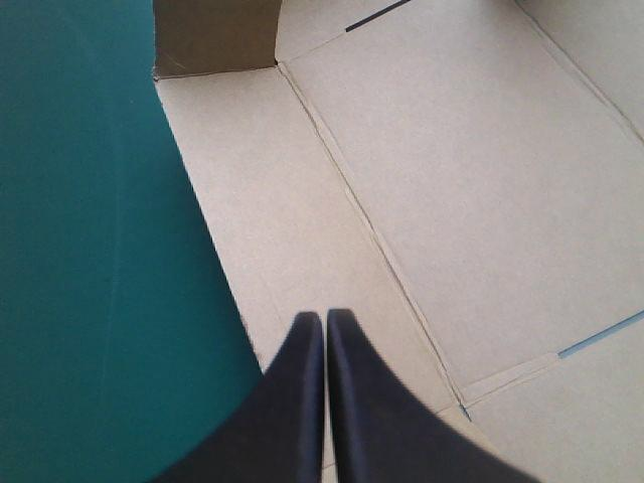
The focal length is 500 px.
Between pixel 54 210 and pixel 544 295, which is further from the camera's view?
pixel 54 210

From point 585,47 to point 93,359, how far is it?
0.41 m

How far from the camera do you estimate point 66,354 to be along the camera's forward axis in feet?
1.11

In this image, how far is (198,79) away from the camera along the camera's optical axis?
0.38m

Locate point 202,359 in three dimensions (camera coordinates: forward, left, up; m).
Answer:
(0.319, 0.073, -0.092)

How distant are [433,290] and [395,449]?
9.90 inches

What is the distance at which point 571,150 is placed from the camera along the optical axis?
1.083 feet

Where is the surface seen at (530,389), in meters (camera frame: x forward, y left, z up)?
(0.275, -0.116, -0.095)

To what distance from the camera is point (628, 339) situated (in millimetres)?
276

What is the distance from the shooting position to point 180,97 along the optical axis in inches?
14.51

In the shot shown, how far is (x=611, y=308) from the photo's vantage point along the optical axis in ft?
0.93

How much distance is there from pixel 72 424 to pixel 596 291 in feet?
1.07

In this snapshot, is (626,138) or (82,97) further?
(82,97)

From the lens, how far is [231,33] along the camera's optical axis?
0.36 metres

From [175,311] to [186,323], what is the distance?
1.3 cm

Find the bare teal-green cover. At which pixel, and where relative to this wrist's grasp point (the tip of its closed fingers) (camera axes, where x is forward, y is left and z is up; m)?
[91, 251], offset (0.251, 0.170, 0.006)

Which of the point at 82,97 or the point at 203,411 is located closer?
the point at 203,411

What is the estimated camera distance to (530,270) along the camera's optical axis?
30.2cm
